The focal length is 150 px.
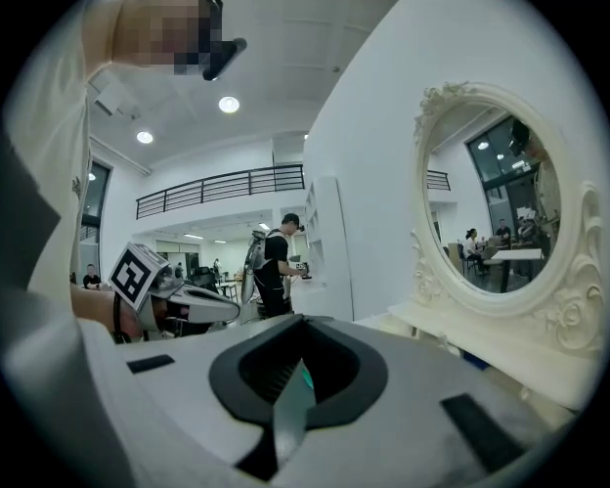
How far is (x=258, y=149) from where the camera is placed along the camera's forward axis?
397.4 centimetres

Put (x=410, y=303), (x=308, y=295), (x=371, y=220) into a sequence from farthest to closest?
(x=308, y=295), (x=371, y=220), (x=410, y=303)

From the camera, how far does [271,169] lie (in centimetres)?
386.8

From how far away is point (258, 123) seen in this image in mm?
3529

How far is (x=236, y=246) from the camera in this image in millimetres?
5793

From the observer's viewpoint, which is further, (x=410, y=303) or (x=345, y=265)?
(x=345, y=265)

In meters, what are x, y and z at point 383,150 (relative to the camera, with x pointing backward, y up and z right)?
(-0.654, 0.498, 0.421)

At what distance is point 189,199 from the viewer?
367.5 cm

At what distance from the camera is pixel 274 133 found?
12.489 ft

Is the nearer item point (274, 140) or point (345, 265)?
point (345, 265)

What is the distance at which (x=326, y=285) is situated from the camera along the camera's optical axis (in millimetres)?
1407

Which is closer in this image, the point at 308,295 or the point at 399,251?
the point at 399,251

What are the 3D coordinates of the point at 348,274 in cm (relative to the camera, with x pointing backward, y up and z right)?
(-142.1, -30.1, 43.2)

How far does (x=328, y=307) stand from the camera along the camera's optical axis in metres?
1.391

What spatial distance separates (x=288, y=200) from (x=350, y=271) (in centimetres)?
286.8

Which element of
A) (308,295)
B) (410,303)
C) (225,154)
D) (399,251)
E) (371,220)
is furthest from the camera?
(225,154)

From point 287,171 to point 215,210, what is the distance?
7.637 feet

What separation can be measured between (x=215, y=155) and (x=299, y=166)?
2.786m

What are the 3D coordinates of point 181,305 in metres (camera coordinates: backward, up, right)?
(-0.156, -0.084, -0.166)

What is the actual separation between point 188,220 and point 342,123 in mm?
4583

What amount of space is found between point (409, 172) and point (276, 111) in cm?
466.7

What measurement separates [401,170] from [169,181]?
622.0cm

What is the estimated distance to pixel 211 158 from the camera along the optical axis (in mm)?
3852
